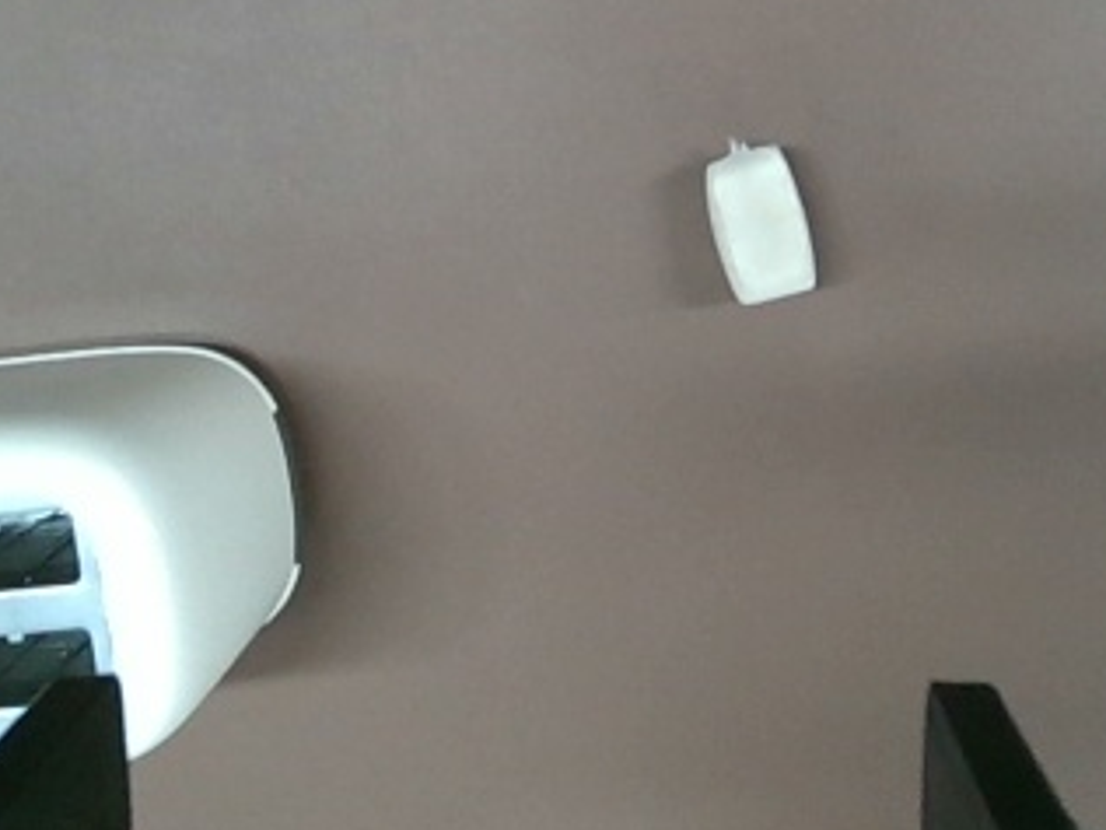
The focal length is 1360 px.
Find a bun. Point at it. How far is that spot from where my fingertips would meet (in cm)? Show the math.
Where the fingertips would meet: at (524, 763), depth: about 16.4 cm
Bun: at (761, 225), depth: about 56.8 cm
Ahead = object depth - fingertip depth = 56.8 - 16.4 = 40.4 cm
Right of the fingertips: about 7.4 cm
Down from the fingertips: about -7.2 cm
Distance = sqrt(ahead^2 + right^2 + down^2) = sqrt(40.4^2 + 7.4^2 + (-7.2)^2) = 41.7 cm
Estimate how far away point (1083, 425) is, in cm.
60.8
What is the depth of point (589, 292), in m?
0.608
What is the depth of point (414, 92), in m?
0.601
